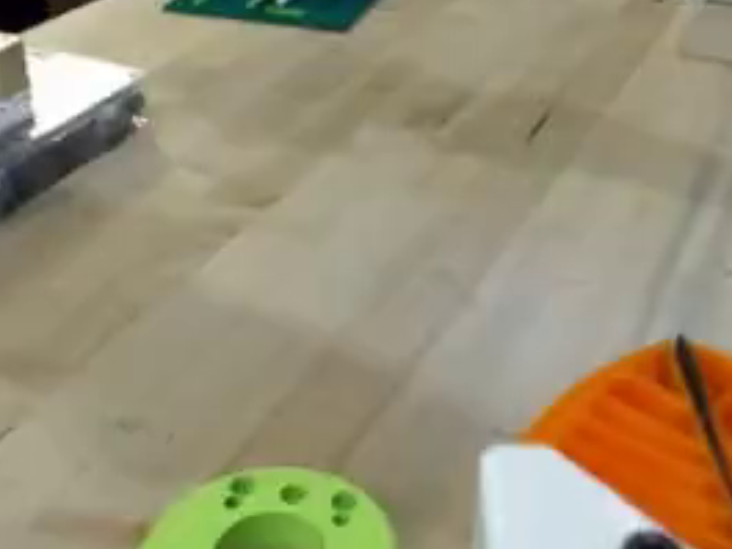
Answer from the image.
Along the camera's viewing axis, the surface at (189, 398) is 45 centimetres out.
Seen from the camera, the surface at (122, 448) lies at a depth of 42 centimetres.
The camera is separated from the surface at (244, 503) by 37 centimetres.
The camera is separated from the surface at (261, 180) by 62 centimetres.
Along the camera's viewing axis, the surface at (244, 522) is 36 centimetres out.
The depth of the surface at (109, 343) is 48 centimetres.
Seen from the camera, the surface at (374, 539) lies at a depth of 35 centimetres.
